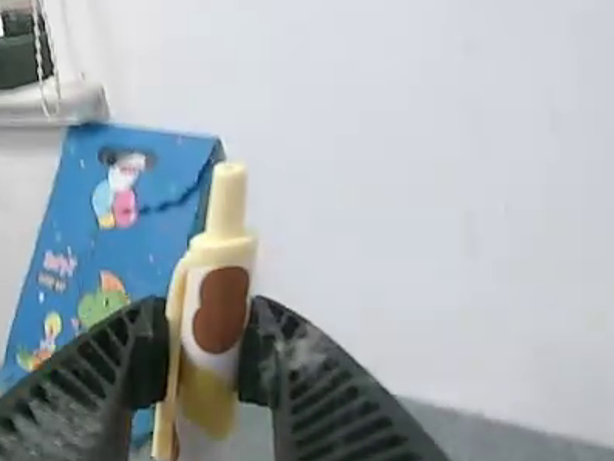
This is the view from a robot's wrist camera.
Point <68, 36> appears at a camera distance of 63.3 centimetres.
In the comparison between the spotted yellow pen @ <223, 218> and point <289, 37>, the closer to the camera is the spotted yellow pen @ <223, 218>.
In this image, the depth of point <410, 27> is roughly 47.8 centimetres.
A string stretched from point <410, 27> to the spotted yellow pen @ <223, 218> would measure 39.6 centimetres.
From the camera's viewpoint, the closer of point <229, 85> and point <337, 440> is point <337, 440>.
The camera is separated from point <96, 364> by 10.7 centimetres.
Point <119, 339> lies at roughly 11.6 centimetres from the camera.
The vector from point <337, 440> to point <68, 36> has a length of 62.2 centimetres.
